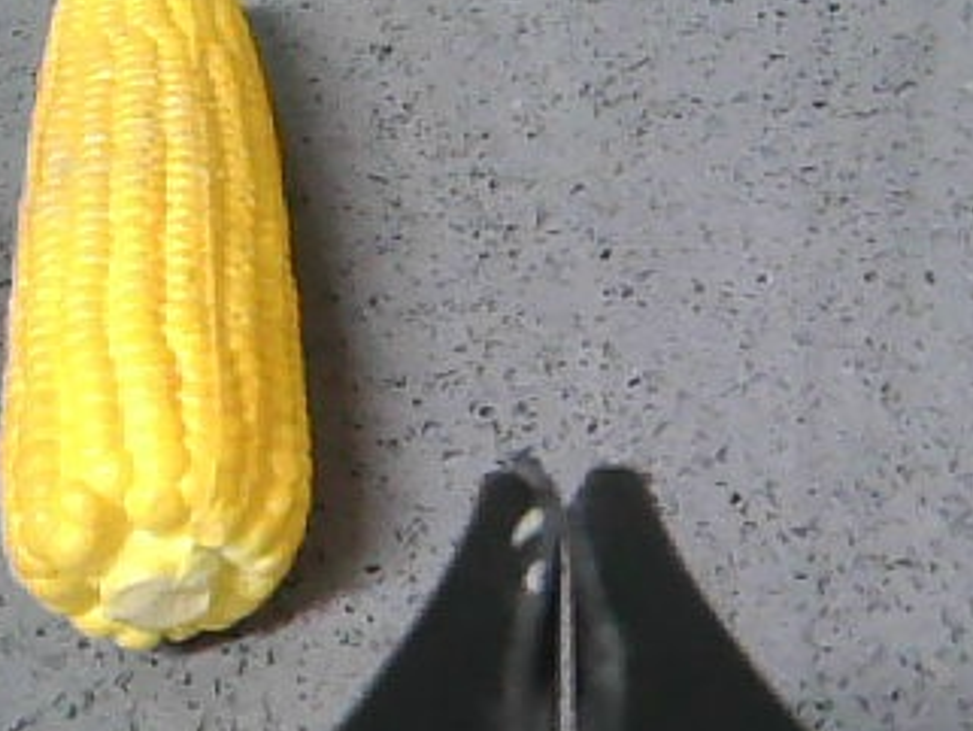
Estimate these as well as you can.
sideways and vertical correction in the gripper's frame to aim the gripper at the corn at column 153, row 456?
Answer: left by 0.061 meters; down by 0.050 meters
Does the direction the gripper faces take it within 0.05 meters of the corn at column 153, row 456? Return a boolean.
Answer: false
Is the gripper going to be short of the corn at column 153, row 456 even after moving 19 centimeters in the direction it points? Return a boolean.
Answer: false
